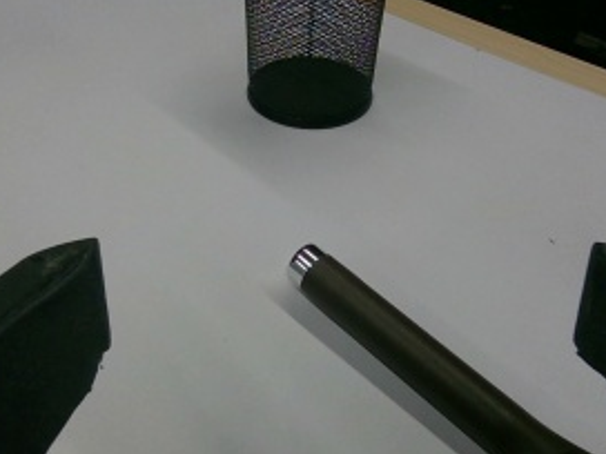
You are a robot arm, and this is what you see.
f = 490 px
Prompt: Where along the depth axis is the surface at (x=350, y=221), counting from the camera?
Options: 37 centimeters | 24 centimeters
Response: 24 centimeters

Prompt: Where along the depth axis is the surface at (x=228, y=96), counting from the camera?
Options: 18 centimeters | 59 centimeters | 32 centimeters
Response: 32 centimeters

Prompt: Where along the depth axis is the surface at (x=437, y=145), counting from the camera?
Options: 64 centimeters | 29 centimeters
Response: 29 centimeters

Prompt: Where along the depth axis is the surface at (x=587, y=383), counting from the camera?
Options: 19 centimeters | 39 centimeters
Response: 19 centimeters

